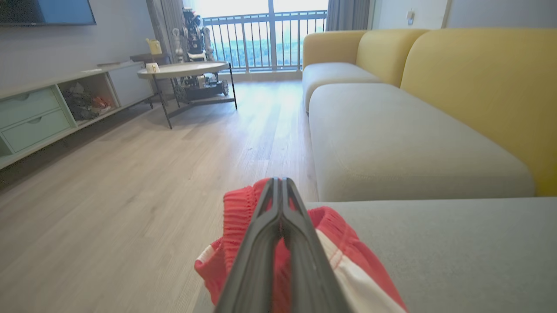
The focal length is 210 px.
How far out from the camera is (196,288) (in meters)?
0.669

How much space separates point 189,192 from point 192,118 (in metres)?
1.247

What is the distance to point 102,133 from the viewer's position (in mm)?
1867

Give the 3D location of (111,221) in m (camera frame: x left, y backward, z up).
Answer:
(0.762, -0.942, -0.255)

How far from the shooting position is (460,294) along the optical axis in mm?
258

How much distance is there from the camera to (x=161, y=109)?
238.4 cm

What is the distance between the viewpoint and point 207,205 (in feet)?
3.296

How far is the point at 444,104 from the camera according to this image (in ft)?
3.256

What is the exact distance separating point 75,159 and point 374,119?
1952mm

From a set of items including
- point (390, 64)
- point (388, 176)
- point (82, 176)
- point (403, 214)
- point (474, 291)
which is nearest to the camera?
point (474, 291)

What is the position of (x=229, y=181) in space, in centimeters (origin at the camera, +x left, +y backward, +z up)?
(27.1, -116.7, -8.3)

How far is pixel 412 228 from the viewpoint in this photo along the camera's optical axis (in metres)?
0.359

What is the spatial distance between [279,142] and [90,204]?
114.5 centimetres

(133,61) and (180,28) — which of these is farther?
(180,28)

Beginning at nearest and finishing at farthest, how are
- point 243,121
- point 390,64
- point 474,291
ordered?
1. point 474,291
2. point 390,64
3. point 243,121

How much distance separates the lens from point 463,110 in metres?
0.873

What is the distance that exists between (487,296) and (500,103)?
2.563 ft

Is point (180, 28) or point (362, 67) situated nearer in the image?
point (362, 67)

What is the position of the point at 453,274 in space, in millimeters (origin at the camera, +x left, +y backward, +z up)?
(-239, -281, -149)

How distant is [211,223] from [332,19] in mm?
3409

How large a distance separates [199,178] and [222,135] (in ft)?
1.908

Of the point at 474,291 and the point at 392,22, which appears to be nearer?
the point at 474,291

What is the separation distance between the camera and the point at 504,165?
0.566 m
